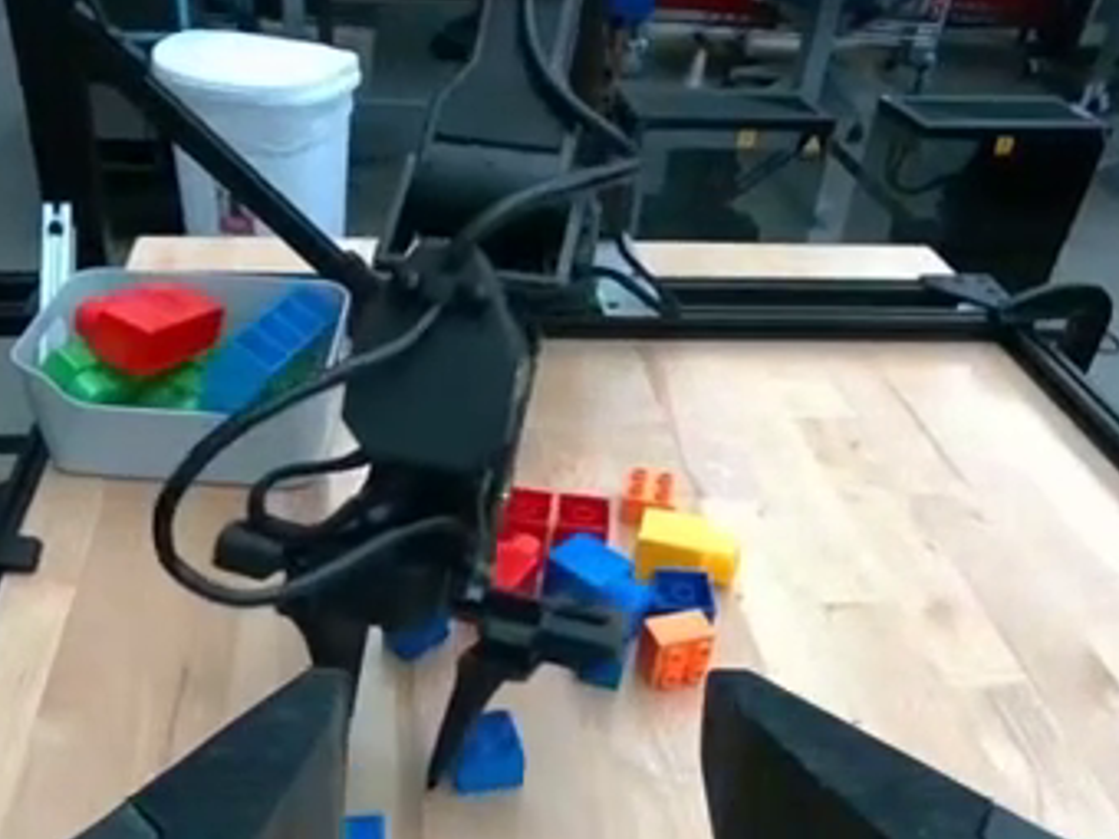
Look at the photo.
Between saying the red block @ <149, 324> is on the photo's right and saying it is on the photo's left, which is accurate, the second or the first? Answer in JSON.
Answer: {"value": "the second"}
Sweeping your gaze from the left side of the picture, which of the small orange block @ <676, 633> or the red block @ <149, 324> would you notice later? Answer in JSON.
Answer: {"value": "the small orange block"}
